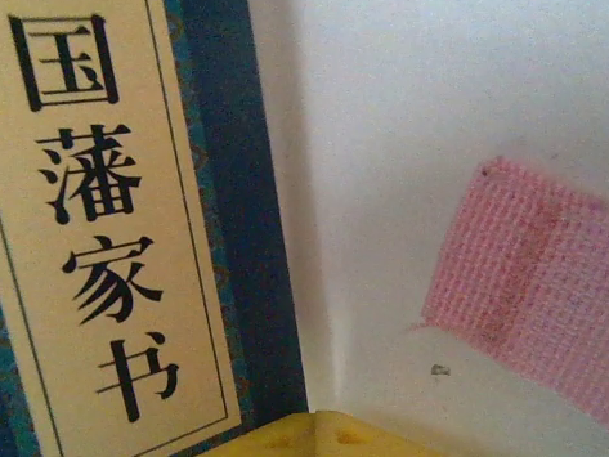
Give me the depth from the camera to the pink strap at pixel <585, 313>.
0.065 m
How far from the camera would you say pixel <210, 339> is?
0.079 m
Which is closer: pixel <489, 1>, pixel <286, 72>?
pixel <489, 1>
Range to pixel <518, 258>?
0.070 m
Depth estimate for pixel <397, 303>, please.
0.085 m
